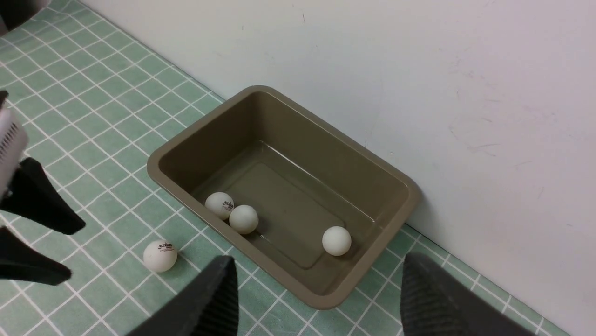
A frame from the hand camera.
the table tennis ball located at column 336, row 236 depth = 56.7 centimetres
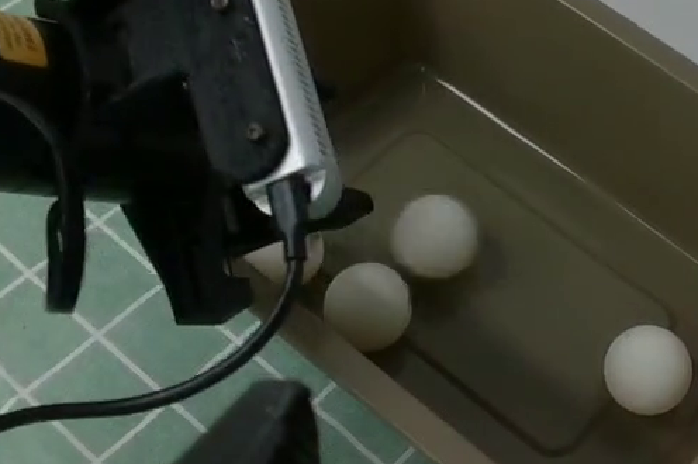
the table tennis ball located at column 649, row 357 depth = 56.6 centimetres
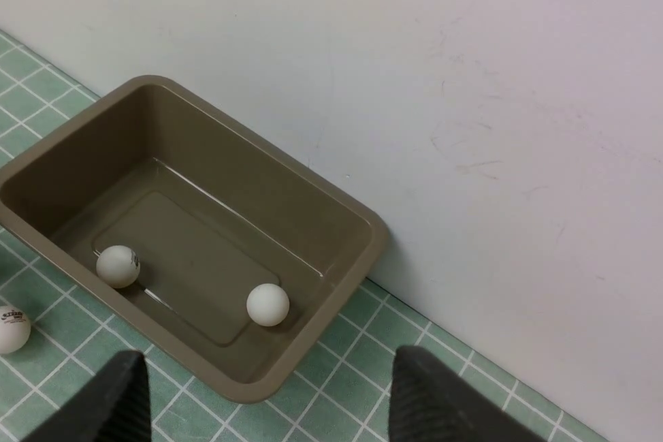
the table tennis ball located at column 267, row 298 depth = 56.6 centimetres
